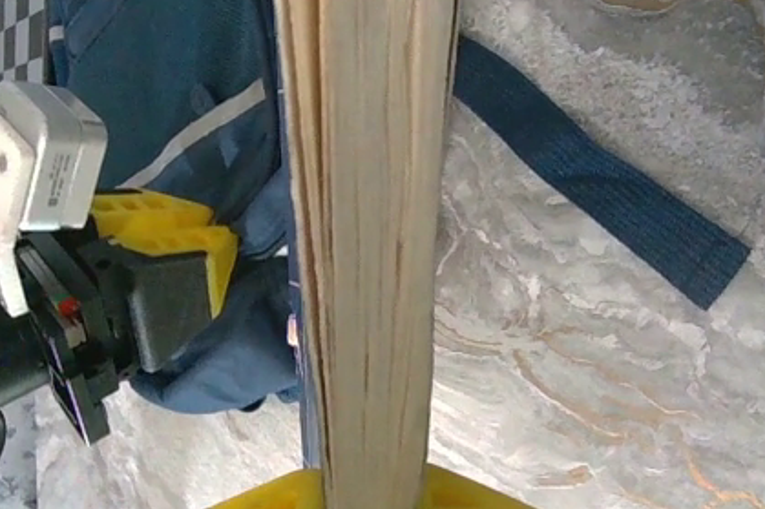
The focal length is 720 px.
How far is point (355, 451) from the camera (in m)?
0.068
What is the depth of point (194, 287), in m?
0.299
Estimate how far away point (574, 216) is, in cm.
26.0
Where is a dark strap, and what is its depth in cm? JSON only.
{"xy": [669, 236], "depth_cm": 23.2}
